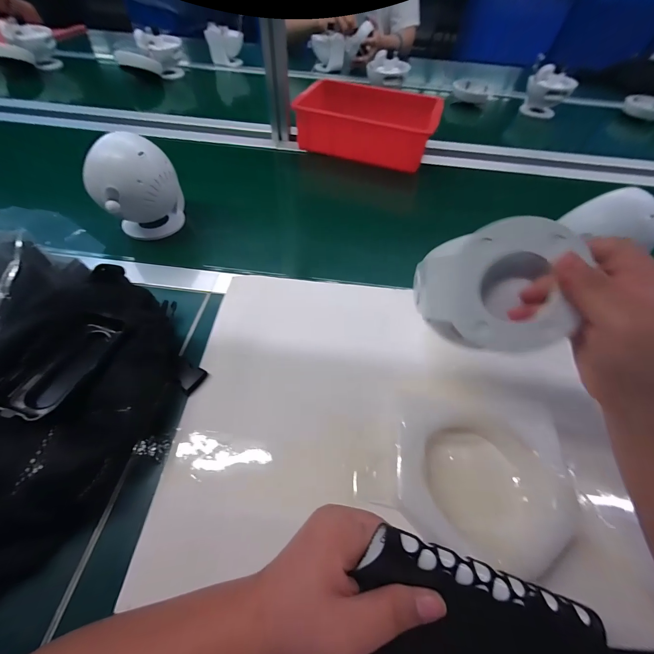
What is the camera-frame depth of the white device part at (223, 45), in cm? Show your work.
Edge pixels: (225, 26), (225, 67)
Physical size across the view ~ 13.0 cm
Apparent size = 67 - 26 = 41 px
Focal length ~ 290 px
Distance = focal length * physical size / apparent size = 290 * 13.0 / 41 = 92.0 cm
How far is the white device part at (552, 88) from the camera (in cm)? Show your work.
Edge pixels: (555, 65), (521, 113)
Physical size across the view ~ 16.4 cm
Apparent size = sqrt((555 - 521)**2 + (113 - 65)**2) = 59 px
Distance = focal length * physical size / apparent size = 290 * 16.4 / 59 = 80.6 cm
